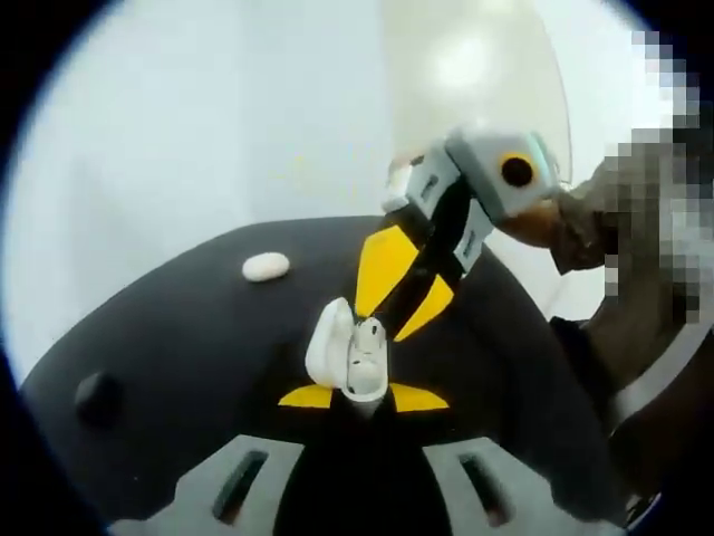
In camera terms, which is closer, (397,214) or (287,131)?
(397,214)

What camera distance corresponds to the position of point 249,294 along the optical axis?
255mm

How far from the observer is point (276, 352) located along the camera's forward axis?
16.5cm

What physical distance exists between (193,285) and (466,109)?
738 mm

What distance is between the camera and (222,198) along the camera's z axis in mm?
607

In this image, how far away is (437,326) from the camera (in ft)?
0.604

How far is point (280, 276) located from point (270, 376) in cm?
17.5

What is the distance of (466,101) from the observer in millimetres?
470

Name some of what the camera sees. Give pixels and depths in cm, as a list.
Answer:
- white earphone (369, 335): 10.7 cm
- round black table (167, 335): 17.6 cm

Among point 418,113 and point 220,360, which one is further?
point 418,113

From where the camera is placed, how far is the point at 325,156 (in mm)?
615

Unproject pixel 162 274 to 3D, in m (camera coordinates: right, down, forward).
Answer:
(-0.412, -0.002, 0.350)

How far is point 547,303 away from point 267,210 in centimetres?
101.3

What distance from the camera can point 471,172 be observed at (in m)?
0.139

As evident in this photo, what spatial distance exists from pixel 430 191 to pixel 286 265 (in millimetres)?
226

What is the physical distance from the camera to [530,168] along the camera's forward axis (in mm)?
110

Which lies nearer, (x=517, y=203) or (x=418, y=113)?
(x=517, y=203)

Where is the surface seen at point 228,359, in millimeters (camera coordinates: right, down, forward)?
(-107, 66, 155)
